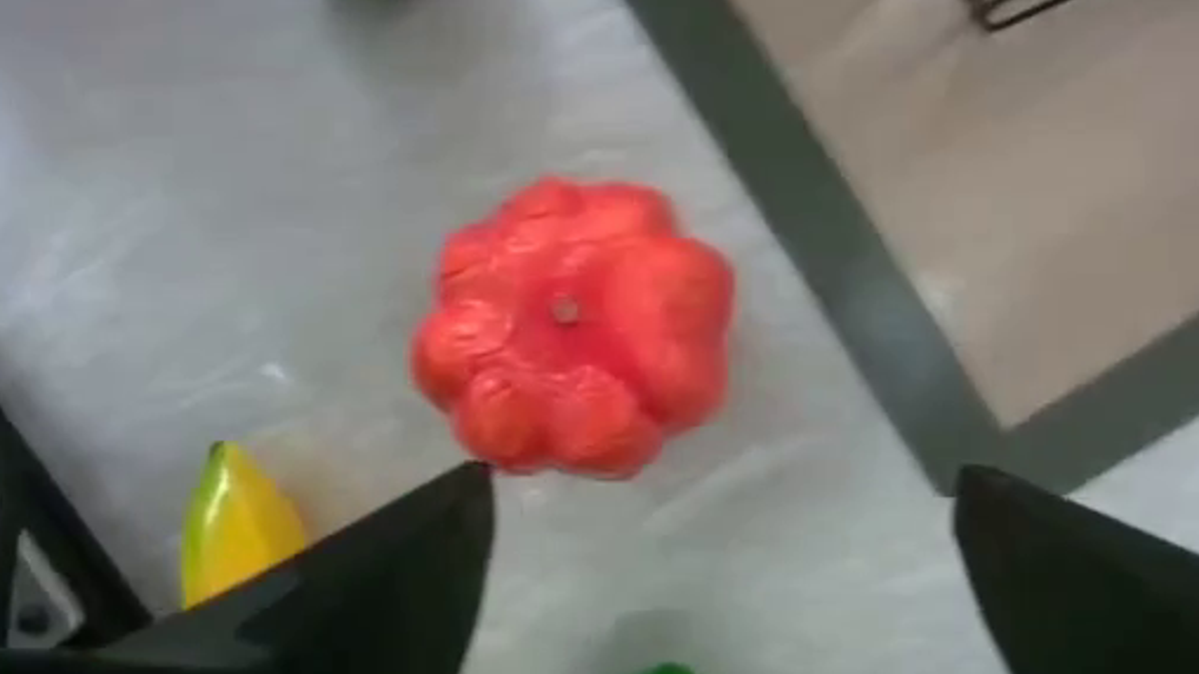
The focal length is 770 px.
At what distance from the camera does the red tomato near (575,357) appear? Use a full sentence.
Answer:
The distance between the lens and the red tomato near (575,357) is 16.4 centimetres.
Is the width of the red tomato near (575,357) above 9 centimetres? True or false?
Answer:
false
